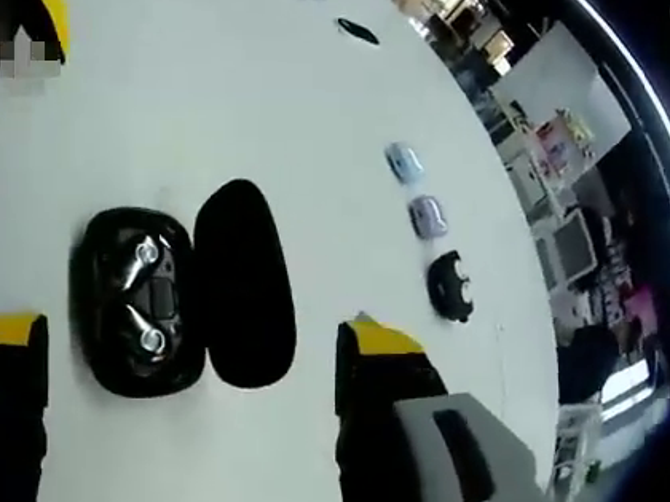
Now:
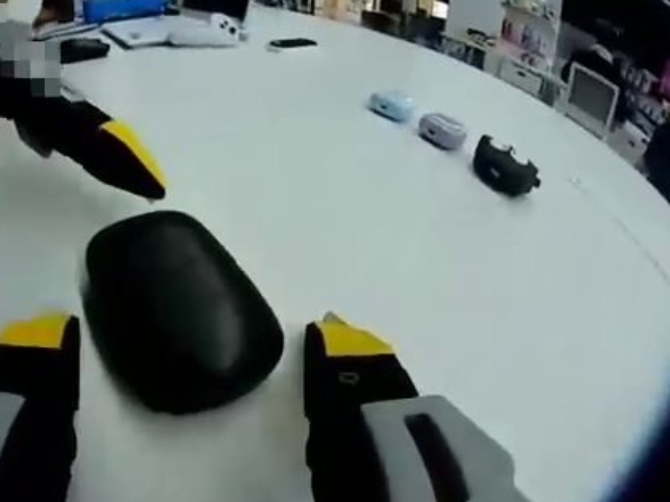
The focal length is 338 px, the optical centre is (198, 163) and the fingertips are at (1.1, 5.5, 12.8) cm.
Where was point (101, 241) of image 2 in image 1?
[99, 221]
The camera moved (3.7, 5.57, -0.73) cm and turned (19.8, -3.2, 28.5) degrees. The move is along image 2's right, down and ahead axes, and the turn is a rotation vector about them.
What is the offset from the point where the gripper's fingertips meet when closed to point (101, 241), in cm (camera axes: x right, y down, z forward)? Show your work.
Same point in image 1: (99, 221)
Lens distortion: small
With the camera's turn undone = (99, 221) rotated by (-19.8, 3.2, -28.5) degrees = (181, 392)
Parallax in y = 392 - 241 = 151 px
Pixels from centre = 392 - 163 = 229 px
Depth = (focal length × move down - pixels from centre × move ahead) / parallax = (338 × 5.57 - 229 × (-0.73)) / 151 = (1882.66 - (-167.17)) / 151 = 2049.83 / 151 = 13.6 cm
Right of the camera ≈ -4.1 cm
Down from the camera ≈ 3.3 cm
From the fingertips = (right, down, depth) - fingertips = (-4.1, 3.3, 13.6) - (1.1, 5.5, 12.8) = (-5.2, -2.2, 0.8) cm
Would the fingertips close on that exact spot? no
